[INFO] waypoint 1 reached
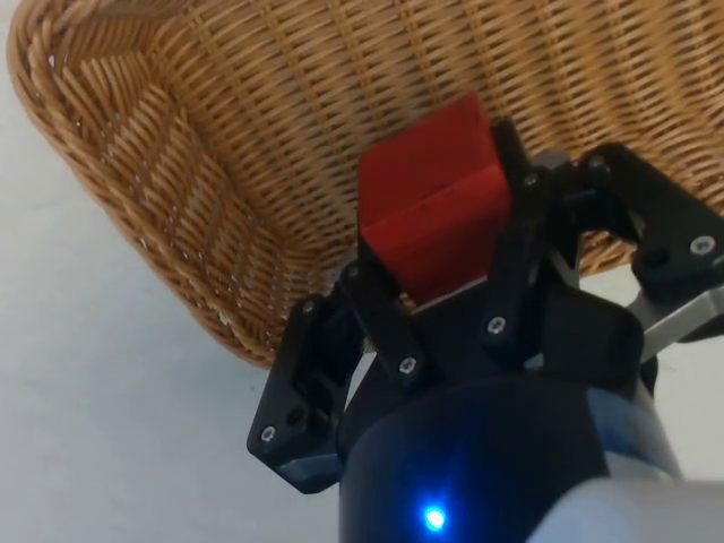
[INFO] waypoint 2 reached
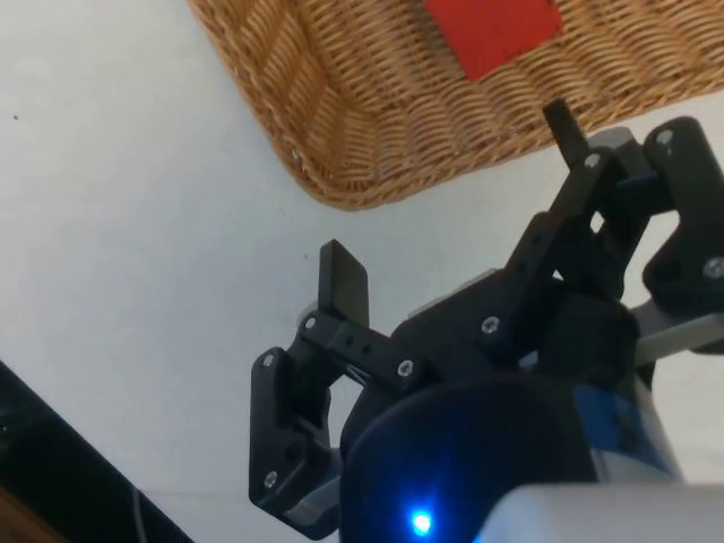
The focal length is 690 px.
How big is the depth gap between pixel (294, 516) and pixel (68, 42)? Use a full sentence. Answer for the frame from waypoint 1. Along the optical axis, pixel (294, 516) is offset behind pixel (68, 42) by 11.4 in.
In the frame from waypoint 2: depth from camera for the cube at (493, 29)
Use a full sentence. Looking through the camera, the cube at (493, 29) is about 12.8 in away.
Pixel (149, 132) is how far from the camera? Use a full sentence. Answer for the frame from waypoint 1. The distance from the camera to pixel (149, 132) is 11.4 in.
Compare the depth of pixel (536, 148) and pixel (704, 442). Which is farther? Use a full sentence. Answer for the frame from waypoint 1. Of the pair pixel (536, 148) and pixel (704, 442), the one farther out is pixel (704, 442).
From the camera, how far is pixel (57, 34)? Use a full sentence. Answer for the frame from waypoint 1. Measured from the camera, pixel (57, 34) is 9.4 in away.
